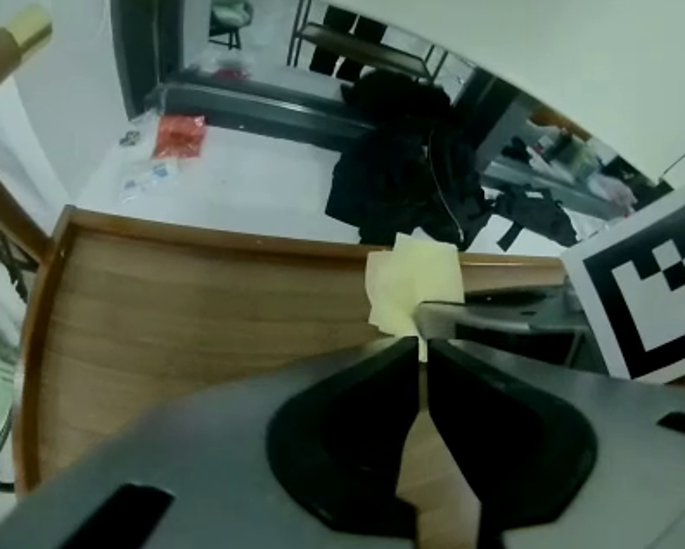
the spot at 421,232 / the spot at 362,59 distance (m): 0.92
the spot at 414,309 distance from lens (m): 0.19
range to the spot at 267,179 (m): 0.57
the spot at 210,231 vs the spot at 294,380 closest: spot at 294,380
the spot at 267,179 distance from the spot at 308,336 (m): 0.47
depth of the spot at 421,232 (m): 0.59
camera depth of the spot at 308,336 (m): 0.19
